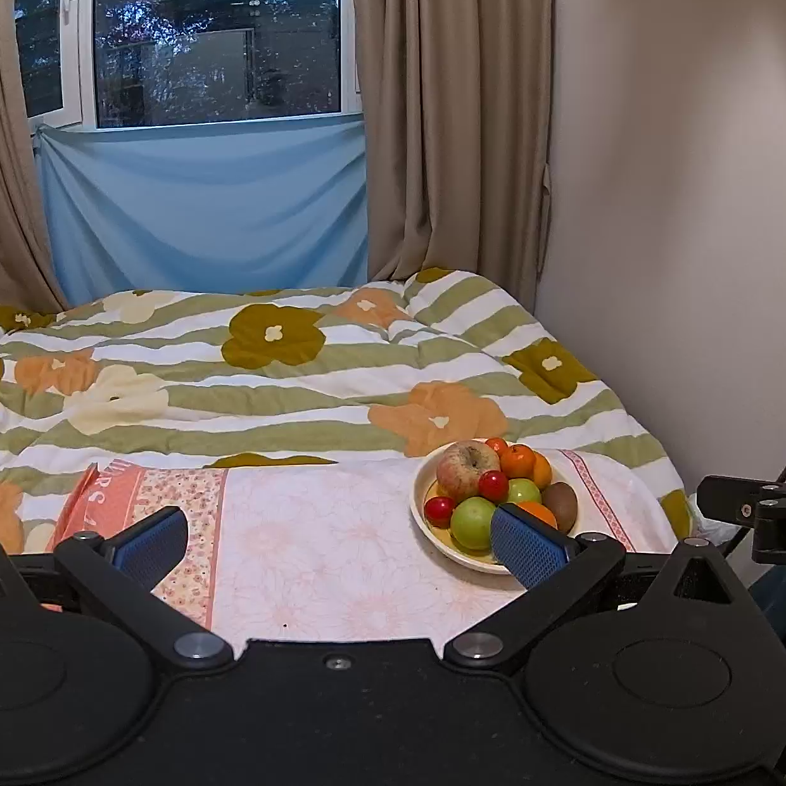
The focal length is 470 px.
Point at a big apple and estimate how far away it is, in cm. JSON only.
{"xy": [467, 471], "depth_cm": 48.2}
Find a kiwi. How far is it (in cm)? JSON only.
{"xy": [561, 498], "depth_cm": 46.4}
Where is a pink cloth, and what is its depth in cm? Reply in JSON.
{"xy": [321, 532], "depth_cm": 49.3}
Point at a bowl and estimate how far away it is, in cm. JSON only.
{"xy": [448, 548], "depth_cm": 43.2}
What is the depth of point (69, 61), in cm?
109.4
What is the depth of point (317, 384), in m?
1.032
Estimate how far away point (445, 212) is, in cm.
132.9
